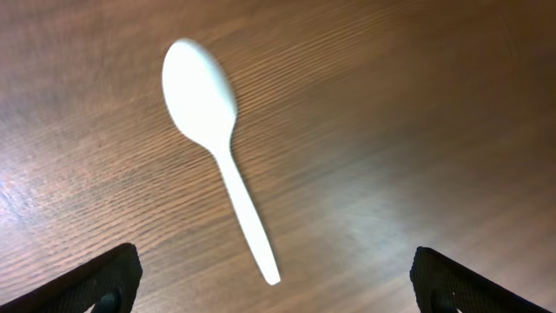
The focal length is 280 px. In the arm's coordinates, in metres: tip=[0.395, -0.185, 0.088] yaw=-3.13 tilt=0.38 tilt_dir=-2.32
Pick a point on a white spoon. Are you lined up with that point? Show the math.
White spoon: at (195, 87)
Going straight down, the gripper lands at: (238, 185)
Error right in the picture ~ -0.024 m
Error up in the picture ~ 0.062 m
Picture right, in the arm's axes = (cos(yaw), sin(yaw)) = (cos(-3.13), sin(-3.13)) = (-1.000, -0.012)
Picture up, in the arm's axes = (-sin(yaw), cos(yaw)) = (0.012, -1.000)
Move = error right * picture right + error up * picture up = -0.024 * (-1.000, -0.012) + 0.062 * (0.012, -1.000) = (0.025, -0.062) m
New position = tip + move = (0.395, -0.185) + (0.025, -0.062) = (0.420, -0.247) m
Length of the move = sqrt(0.025**2 + (-0.062)**2) = 0.067 m
Lined up (within 0.02 m)? 0.067 >= 0.02, so no
